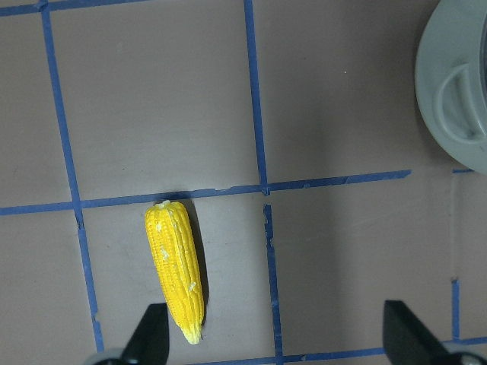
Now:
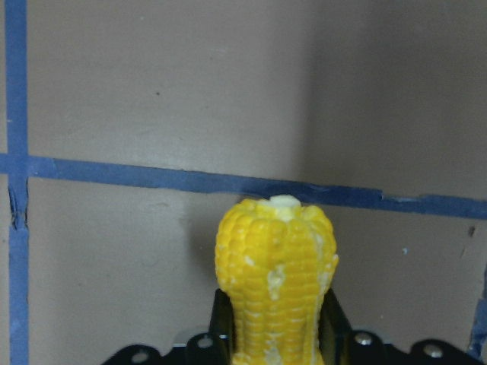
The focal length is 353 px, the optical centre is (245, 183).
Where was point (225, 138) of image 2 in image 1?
[151, 180]
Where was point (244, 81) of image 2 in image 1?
[153, 158]
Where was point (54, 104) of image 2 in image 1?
[86, 180]
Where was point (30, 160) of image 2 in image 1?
[81, 202]
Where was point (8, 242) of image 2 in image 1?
[78, 235]
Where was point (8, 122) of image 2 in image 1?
[71, 189]
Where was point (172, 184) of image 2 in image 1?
[135, 201]
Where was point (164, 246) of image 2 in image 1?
[137, 225]
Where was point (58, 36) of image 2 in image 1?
[83, 156]
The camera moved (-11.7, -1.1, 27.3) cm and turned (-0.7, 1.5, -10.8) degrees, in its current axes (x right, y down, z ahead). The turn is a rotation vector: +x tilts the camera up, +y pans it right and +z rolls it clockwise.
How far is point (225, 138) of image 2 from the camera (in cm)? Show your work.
Match in image 1: (151, 180)
Lens distortion: small
With the camera's turn undone = (151, 180) rotated by (0.7, -1.5, 10.8) degrees = (144, 157)
Parallax in x = 144 − 225 = -81 px
Pixels from centre = 144 − 245 = -101 px
Depth = (focal length × move right − pixels from centre × move ahead) ÷ parallax = (353 × (-11.7) − (-101) × 27.3) ÷ (-81) = (-4130.1 − (-2757.3)) ÷ (-81) = -1372.8 ÷ (-81) = 16.9 cm
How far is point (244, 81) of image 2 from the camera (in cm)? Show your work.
Match in image 1: (153, 158)
Lens distortion: small
With the camera's turn undone = (153, 158) rotated by (0.7, -1.5, 10.8) degrees = (150, 136)
Parallax in x = 150 − 244 = -94 px
Pixels from centre = 150 − 245 = -95 px
Depth = (focal length × move right − pixels from centre × move ahead) ÷ parallax = (353 × (-11.7) − (-95) × 27.3) ÷ (-94) = (-4130.1 − (-2593.5)) ÷ (-94) = -1536.6 ÷ (-94) = 16.3 cm
